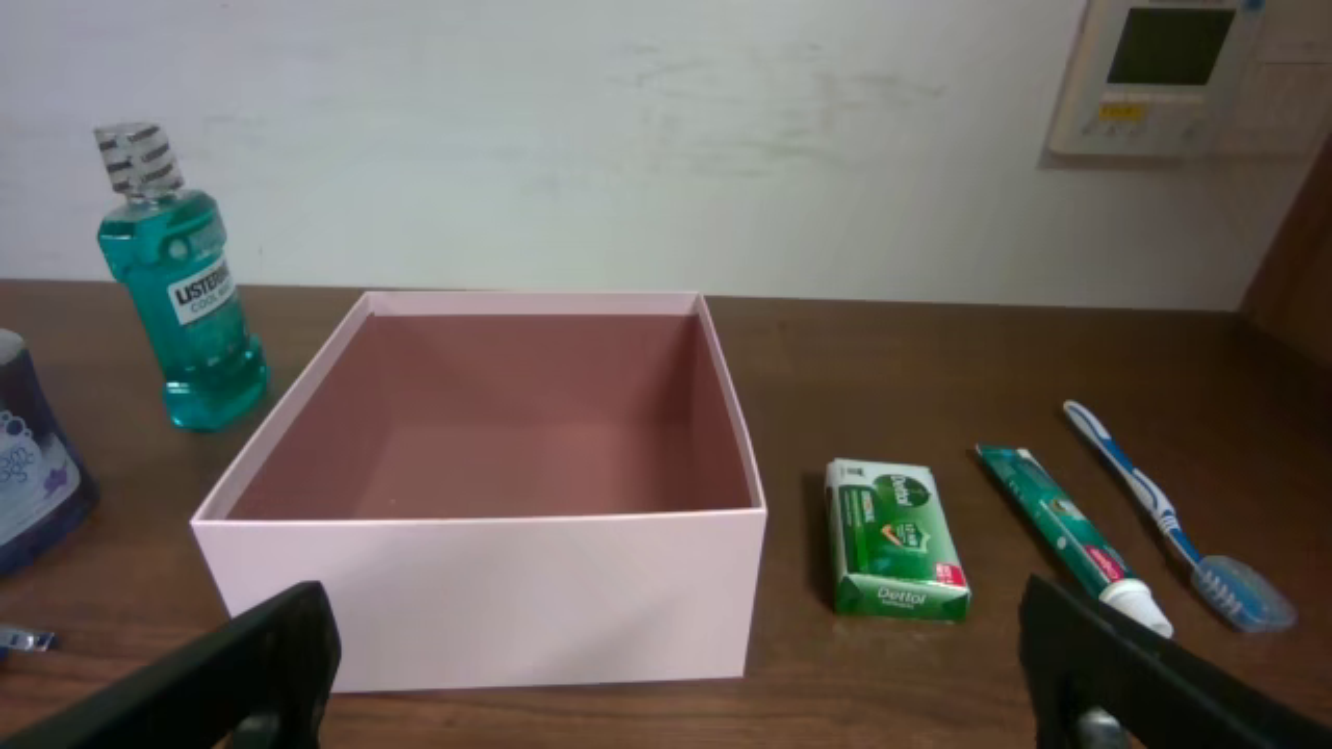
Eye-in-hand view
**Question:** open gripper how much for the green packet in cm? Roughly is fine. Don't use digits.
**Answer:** five centimetres

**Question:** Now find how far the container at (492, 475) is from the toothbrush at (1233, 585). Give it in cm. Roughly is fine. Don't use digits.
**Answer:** thirty-eight centimetres

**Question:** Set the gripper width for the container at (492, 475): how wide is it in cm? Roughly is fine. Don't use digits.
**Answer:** nineteen centimetres

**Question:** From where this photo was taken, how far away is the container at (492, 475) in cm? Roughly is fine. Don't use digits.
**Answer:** thirty-nine centimetres

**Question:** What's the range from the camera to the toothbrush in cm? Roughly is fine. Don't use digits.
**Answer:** thirty-one centimetres

